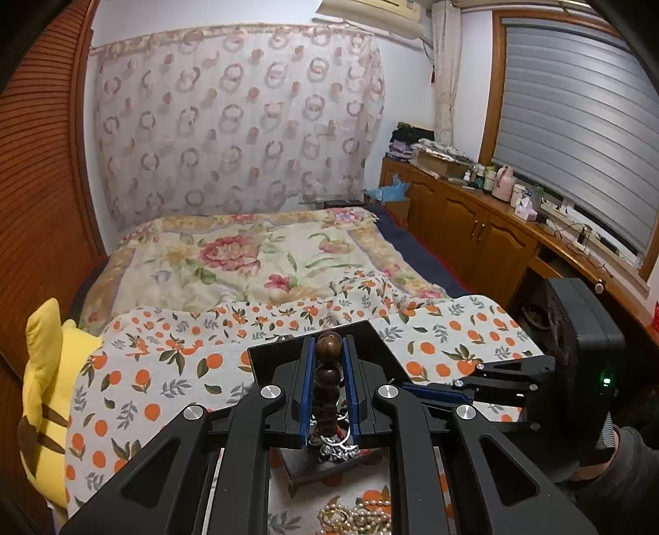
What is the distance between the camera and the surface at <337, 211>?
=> Roughly 139.8 cm.
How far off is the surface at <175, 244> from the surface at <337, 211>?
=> Close to 87.2 cm.
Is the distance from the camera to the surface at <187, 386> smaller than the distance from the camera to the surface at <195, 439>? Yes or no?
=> No.
